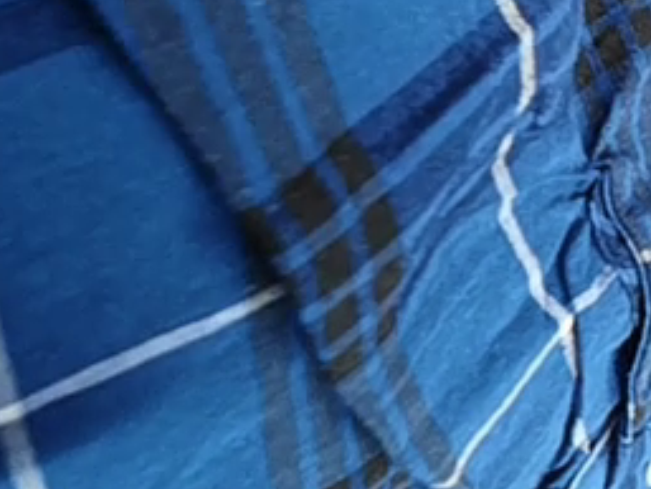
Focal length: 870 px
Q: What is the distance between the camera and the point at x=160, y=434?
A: I'd estimate 12.2 centimeters.
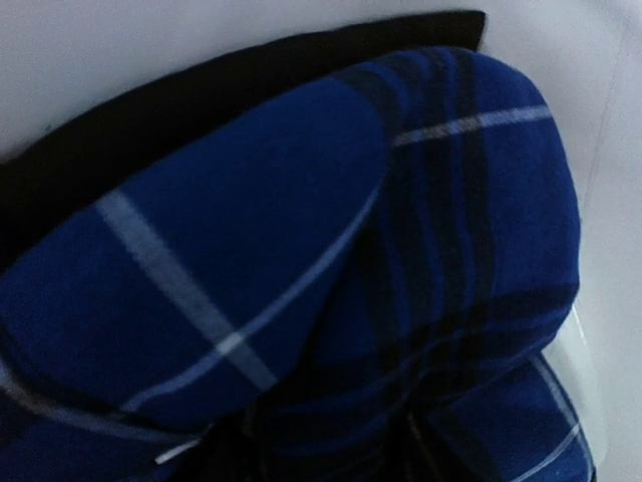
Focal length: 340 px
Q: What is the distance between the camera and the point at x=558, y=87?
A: I'd estimate 15.7 centimeters.
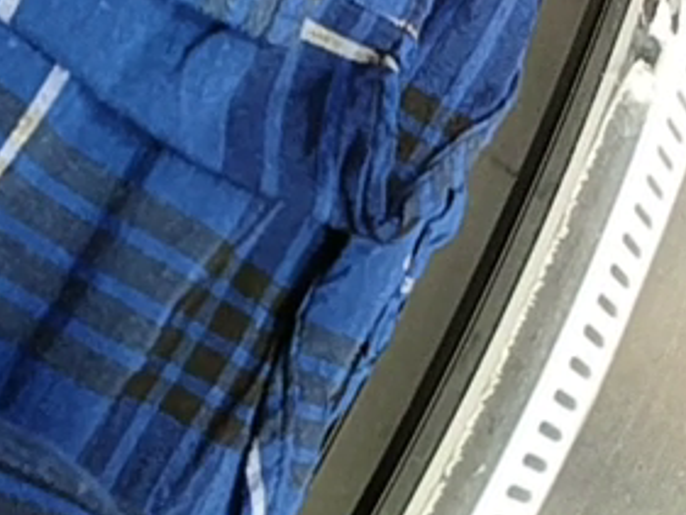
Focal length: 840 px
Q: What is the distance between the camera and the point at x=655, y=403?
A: I'd estimate 30.9 centimeters.
